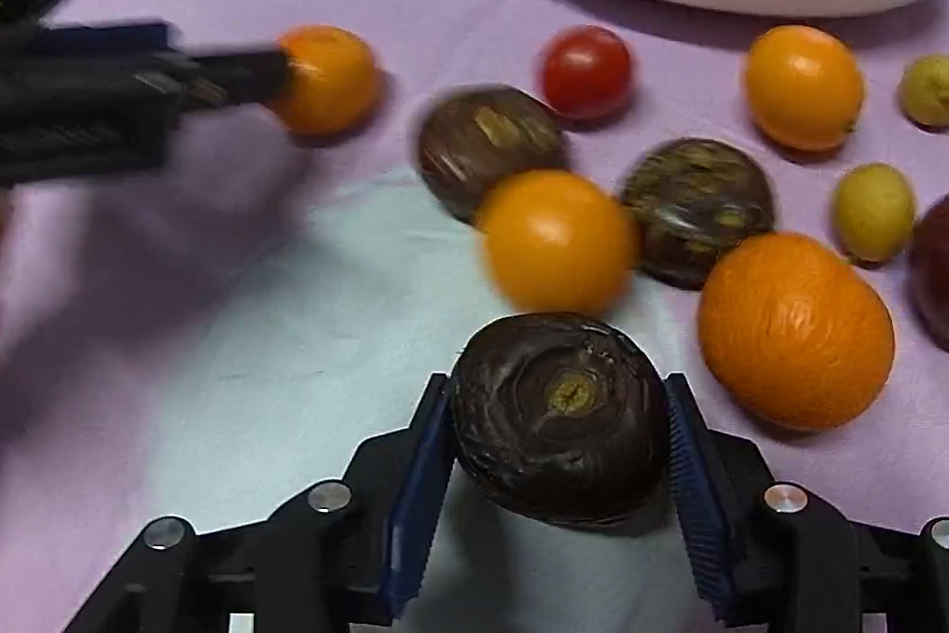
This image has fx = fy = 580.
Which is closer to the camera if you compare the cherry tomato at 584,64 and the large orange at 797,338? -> The large orange
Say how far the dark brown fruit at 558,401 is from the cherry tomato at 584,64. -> Roughly 10.1 cm
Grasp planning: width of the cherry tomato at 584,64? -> Roughly 2.7 cm
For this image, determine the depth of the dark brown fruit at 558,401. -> Roughly 10.5 cm
